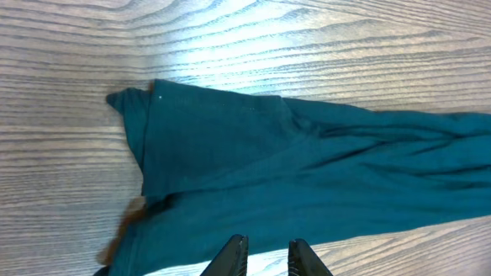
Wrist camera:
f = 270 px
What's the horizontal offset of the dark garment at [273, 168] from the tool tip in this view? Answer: The left-right offset of the dark garment at [273, 168] with respect to the end effector is 0.4 centimetres to the right.
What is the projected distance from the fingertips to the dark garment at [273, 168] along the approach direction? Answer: Projected onto the approach axis, the distance from the fingertips to the dark garment at [273, 168] comes to 17.6 centimetres.
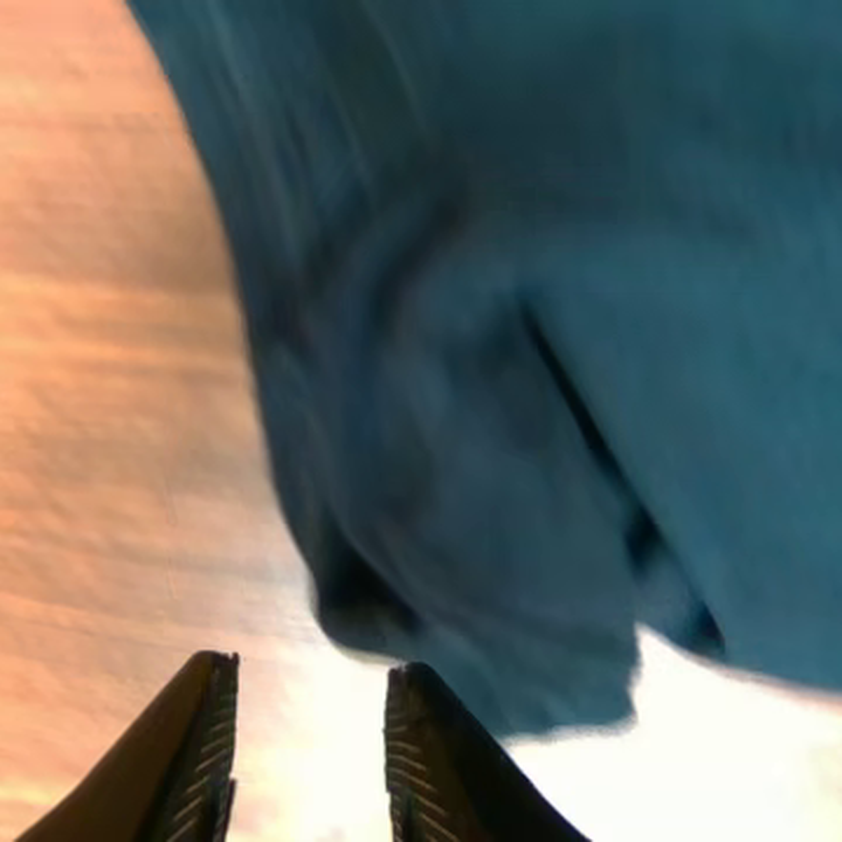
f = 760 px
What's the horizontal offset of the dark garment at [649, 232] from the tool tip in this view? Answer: The left-right offset of the dark garment at [649, 232] with respect to the end effector is 7.0 centimetres to the right.
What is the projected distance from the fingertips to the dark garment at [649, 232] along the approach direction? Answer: Projected onto the approach axis, the distance from the fingertips to the dark garment at [649, 232] comes to 8.9 centimetres.
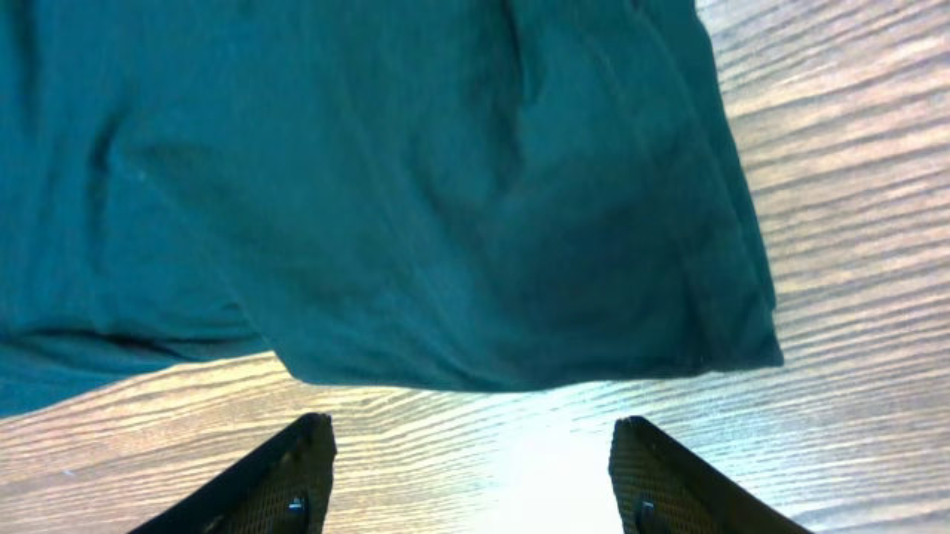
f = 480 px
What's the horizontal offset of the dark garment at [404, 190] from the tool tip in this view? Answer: The left-right offset of the dark garment at [404, 190] with respect to the end effector is 2.8 centimetres to the left.
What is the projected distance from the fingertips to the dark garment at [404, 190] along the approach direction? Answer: Projected onto the approach axis, the distance from the fingertips to the dark garment at [404, 190] comes to 12.1 centimetres.
